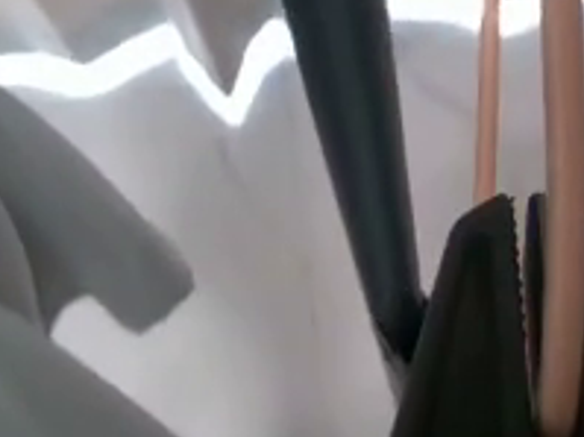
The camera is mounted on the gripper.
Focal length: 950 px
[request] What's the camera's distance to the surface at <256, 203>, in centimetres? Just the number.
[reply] 121.6
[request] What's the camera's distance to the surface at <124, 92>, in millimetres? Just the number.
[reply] 1308
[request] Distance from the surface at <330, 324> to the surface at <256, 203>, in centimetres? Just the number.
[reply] 18.8
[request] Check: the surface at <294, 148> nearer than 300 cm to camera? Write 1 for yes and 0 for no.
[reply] 1
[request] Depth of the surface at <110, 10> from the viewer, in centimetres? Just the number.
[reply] 122.9
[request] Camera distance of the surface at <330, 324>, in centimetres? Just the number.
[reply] 113.1
